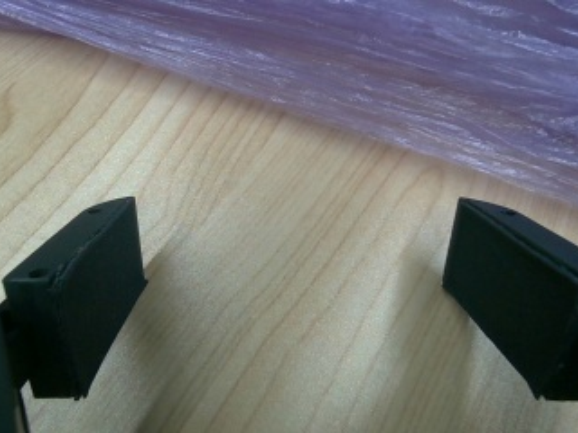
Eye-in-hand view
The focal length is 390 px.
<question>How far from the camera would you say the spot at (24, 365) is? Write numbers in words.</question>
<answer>Two inches.</answer>
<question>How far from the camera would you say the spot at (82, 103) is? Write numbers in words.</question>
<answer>Five inches.</answer>
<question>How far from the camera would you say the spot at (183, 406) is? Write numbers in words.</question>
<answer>Three inches.</answer>
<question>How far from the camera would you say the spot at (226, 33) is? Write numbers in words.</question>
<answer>Six inches.</answer>
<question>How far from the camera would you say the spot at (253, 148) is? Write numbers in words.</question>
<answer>Five inches.</answer>
